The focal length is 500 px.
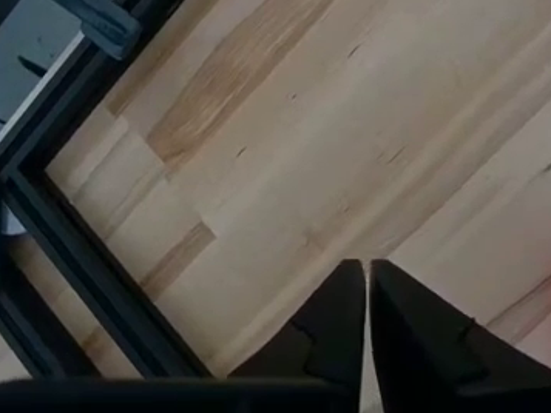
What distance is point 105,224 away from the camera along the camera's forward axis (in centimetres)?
30.4

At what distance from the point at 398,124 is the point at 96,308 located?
0.189m

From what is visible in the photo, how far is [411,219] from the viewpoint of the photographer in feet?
0.795

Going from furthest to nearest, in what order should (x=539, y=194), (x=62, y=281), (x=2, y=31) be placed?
1. (x=2, y=31)
2. (x=62, y=281)
3. (x=539, y=194)

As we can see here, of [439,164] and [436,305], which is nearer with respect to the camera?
[436,305]

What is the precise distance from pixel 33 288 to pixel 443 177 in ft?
0.818

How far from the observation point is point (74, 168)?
312mm

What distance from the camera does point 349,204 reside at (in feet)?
0.831

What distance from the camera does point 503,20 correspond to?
8.93 inches

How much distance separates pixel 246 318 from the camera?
27.3cm

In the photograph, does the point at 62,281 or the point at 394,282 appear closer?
the point at 394,282

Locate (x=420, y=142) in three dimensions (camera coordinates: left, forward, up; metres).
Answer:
(-0.072, 0.241, 0.032)

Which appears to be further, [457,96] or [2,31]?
[2,31]

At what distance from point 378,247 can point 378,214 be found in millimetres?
16

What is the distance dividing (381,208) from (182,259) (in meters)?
0.115

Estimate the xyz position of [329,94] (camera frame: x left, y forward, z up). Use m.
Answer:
(-0.028, 0.257, 0.058)

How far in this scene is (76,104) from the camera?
0.973 feet

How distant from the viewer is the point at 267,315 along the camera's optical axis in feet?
0.881

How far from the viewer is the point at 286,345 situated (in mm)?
67

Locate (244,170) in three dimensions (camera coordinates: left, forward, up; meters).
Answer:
(0.016, 0.274, 0.020)

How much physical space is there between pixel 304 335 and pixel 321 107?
202mm

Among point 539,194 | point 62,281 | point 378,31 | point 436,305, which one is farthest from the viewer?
point 62,281

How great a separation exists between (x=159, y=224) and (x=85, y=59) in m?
0.101
